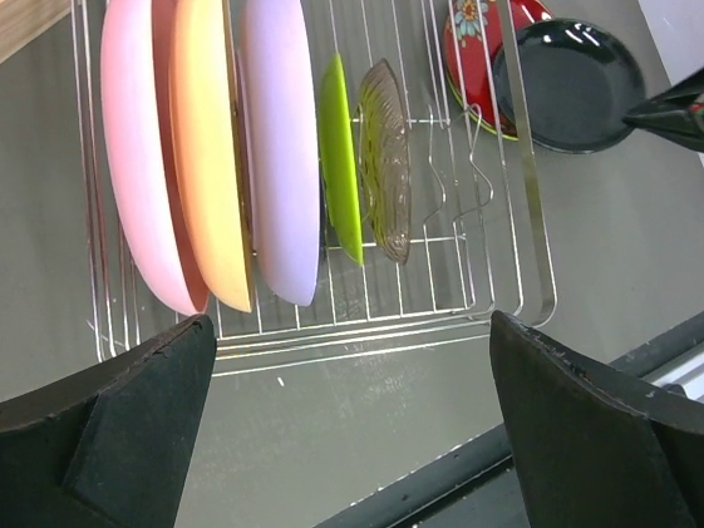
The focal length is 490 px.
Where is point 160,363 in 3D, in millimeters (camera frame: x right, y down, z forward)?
(-43, 22, 108)

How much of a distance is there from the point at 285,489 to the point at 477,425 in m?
0.183

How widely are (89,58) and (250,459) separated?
0.340 m

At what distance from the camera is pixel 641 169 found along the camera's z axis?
1.821 feet

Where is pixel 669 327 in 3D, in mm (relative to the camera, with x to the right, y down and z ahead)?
(351, 71, 540)

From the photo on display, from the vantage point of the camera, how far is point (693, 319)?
1.840 feet

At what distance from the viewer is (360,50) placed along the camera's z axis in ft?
1.510

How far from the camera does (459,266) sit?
0.464m

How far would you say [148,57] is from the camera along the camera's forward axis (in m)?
0.197

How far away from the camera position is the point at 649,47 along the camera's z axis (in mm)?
586

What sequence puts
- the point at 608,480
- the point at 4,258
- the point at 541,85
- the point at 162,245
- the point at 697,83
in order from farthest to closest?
1. the point at 541,85
2. the point at 697,83
3. the point at 4,258
4. the point at 162,245
5. the point at 608,480

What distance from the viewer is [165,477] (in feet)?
0.363

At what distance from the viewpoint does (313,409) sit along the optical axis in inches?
16.02

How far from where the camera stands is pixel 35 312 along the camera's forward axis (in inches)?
13.84

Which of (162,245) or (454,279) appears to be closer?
(162,245)

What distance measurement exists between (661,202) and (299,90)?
1.674 ft

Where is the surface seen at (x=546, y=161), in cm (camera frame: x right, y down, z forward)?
(20.4, -10.8, 51.4)

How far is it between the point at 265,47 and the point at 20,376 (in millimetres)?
293

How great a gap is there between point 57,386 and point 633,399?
10.3cm

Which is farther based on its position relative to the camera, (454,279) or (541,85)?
(541,85)

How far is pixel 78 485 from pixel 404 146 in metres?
0.273

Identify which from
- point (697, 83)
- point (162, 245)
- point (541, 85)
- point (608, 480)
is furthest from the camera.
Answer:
point (541, 85)

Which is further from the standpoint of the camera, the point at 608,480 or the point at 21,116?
the point at 21,116
